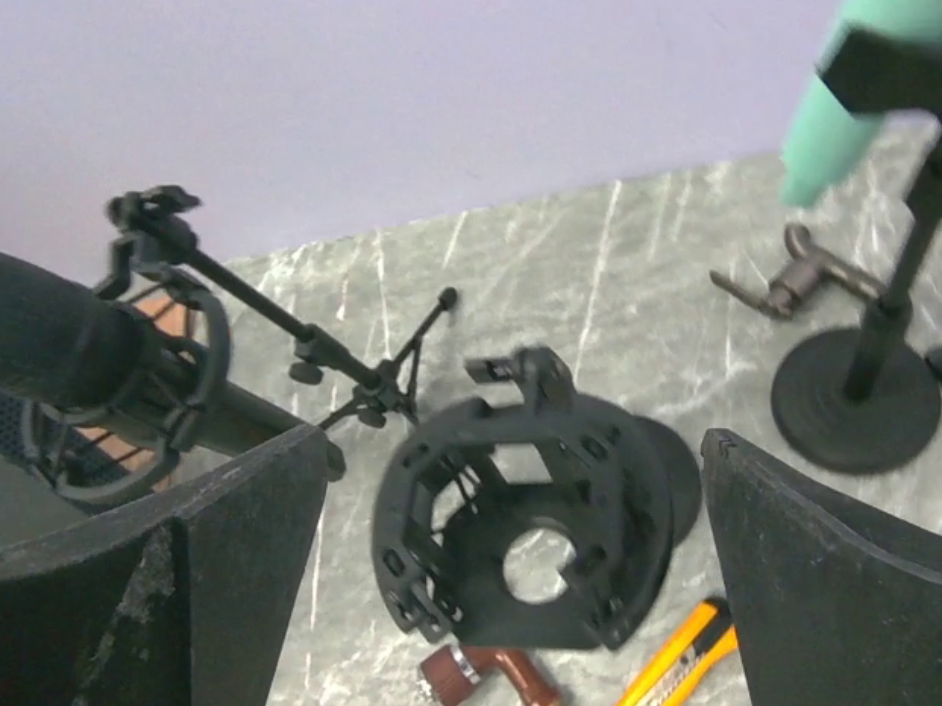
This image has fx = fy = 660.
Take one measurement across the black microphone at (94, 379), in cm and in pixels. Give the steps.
Real size ≈ 4.7 cm
Endpoints: (81, 424), (118, 303)
Apparent size = √((118 − 81)² + (424 − 303)²) = 127 px
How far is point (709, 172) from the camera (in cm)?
57.9
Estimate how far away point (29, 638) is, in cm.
6.3
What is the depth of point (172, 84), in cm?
50.4
